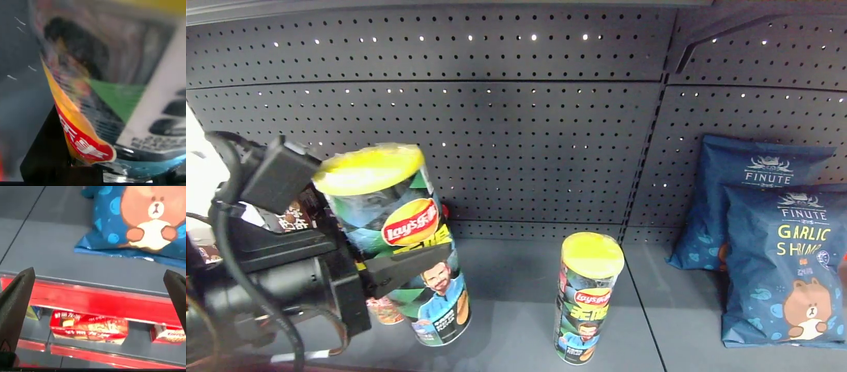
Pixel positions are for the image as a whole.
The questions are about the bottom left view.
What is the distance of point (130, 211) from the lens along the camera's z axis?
213 mm

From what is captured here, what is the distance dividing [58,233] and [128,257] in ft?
0.43

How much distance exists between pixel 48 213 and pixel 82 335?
15.48 inches

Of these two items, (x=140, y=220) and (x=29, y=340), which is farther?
(x=29, y=340)

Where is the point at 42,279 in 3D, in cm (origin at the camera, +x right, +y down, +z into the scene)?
(-7.4, 0.0, 24.8)

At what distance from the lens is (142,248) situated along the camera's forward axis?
23.9cm

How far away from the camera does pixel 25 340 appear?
596 millimetres

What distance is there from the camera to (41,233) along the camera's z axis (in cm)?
30.2

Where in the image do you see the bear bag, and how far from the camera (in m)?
(157,217), 0.212 m

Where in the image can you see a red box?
(89, 326)

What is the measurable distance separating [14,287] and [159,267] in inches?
8.78

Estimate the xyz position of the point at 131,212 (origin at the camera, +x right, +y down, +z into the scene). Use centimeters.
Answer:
(4.8, -8.4, 21.3)

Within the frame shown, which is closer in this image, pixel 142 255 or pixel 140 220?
pixel 140 220

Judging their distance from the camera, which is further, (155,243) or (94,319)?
(94,319)

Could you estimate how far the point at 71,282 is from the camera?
24.4 cm

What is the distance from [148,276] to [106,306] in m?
0.08

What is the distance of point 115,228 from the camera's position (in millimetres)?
226

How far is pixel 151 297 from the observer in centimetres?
23.5

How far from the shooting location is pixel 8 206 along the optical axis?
1.134 ft
